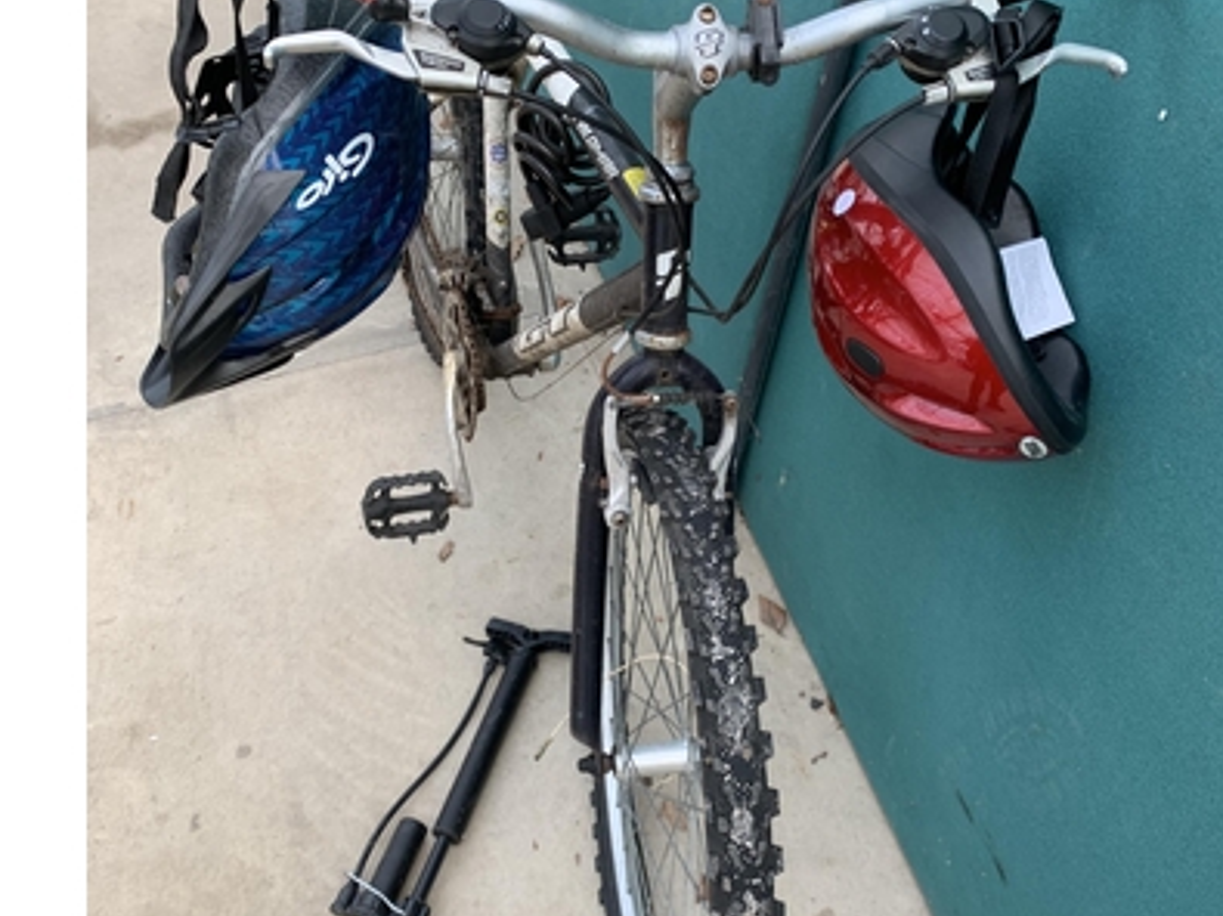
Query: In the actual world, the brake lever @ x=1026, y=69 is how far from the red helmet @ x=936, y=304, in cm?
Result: 13.3 centimetres.
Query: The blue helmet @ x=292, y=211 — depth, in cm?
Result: 121.0 centimetres.
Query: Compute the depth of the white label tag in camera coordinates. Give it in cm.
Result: 103.4 centimetres.
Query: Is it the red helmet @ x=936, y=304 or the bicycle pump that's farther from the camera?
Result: The bicycle pump.
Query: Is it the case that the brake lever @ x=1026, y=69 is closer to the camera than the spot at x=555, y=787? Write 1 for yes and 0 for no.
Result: 1
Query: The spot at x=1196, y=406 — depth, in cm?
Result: 99.4 centimetres.
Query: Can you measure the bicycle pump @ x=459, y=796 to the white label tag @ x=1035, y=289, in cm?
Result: 73.3 centimetres.
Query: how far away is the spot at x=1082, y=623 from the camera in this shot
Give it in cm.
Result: 115.2 centimetres.
